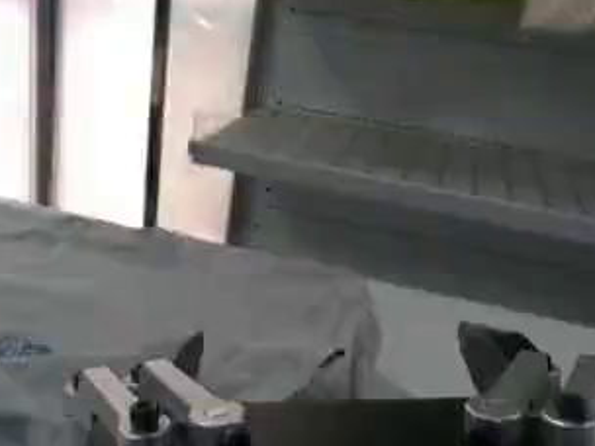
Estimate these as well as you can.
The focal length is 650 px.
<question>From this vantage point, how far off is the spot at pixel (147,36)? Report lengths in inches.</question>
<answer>That's 67 in.</answer>
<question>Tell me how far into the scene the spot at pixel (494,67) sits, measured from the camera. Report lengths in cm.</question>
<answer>Estimated at 129 cm.</answer>
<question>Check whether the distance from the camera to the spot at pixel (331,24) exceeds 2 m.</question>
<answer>No.</answer>
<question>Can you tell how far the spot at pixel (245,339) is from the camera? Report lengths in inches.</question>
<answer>The spot at pixel (245,339) sits about 16 in away.</answer>
